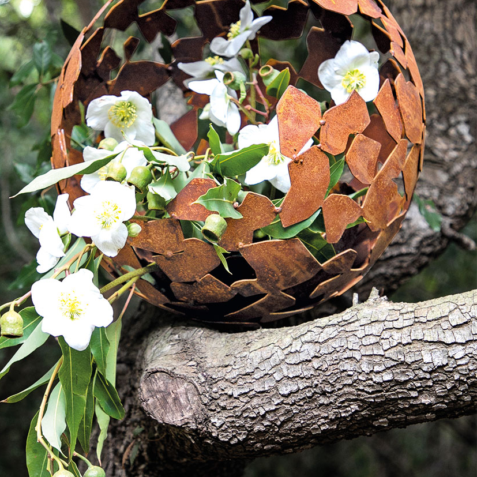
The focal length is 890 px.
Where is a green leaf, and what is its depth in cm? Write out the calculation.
Position in the image: (75, 385)
Edges: (73, 449), (75, 349)
Span in pixels = sqrt((75 - 73)**2 + (449 - 349)**2) = 100 px
Real span ~ 8.8 cm
Distance from the camera = focal length * real span / span in pixels = 890 * 8.8 / 100 = 78.3 cm
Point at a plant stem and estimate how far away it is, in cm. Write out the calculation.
Position in the image: (127, 277)
Edges: (100, 290), (156, 263)
Span in pixels = sqrt((156 - 100)**2 + (290 - 263)**2) = 62 px
Real span ~ 5.7 cm
Distance from the camera = focal length * real span / span in pixels = 890 * 5.7 / 62 = 81.8 cm
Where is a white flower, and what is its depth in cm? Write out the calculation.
Position in the image: (71, 307)
Edges: (34, 284), (104, 326)
Span in pixels = sqrt((104 - 34)**2 + (326 - 284)**2) = 82 px
Real span ~ 6.8 cm
Distance from the camera = focal length * real span / span in pixels = 890 * 6.8 / 82 = 73.8 cm
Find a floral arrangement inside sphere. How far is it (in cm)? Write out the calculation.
Position in the image: (151, 192)
Edges: (27, 462), (346, 42)
Span in pixels = sqrt((346 - 27)**2 + (462 - 42)**2) = 527 px
Real span ~ 46.8 cm
Distance from the camera = focal length * real span / span in pixels = 890 * 46.8 / 527 = 79.0 cm
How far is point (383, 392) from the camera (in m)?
0.756
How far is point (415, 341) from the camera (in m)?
0.747
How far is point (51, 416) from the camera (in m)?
0.783
